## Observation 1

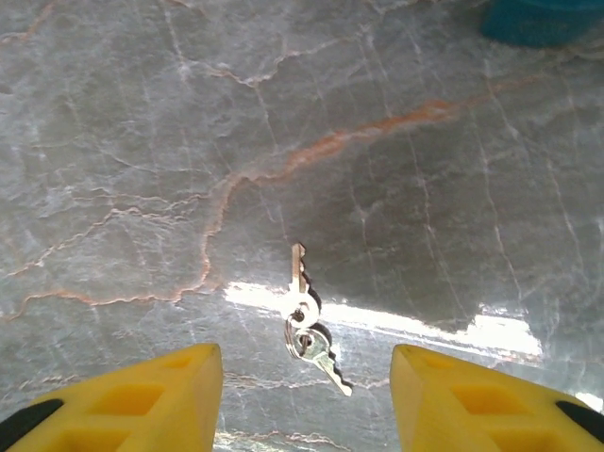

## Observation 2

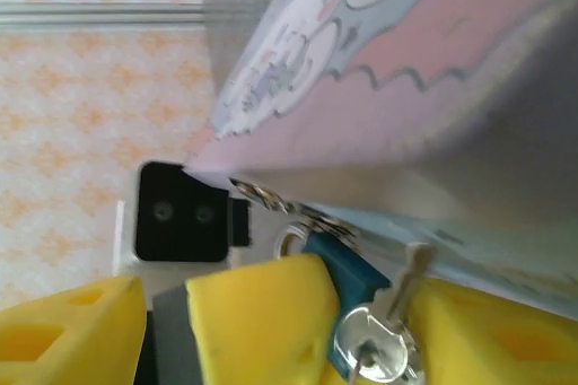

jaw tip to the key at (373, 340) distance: 0.02 m
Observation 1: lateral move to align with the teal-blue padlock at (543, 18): 0.06 m right
